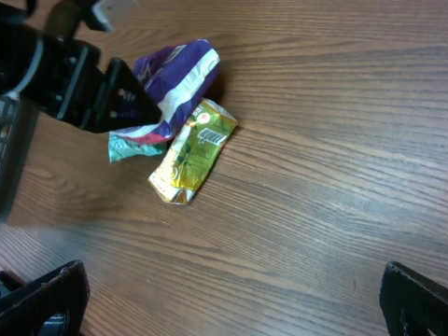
Where is the yellow-green packet @ 175,180 left-right relative to the gripper fingers, and how far? Round it. Answer: Left: 0.07 m.
How much reach is still needed along the approach axis to get level with the yellow-green packet @ 175,180? Round it. Answer: ~0.26 m.
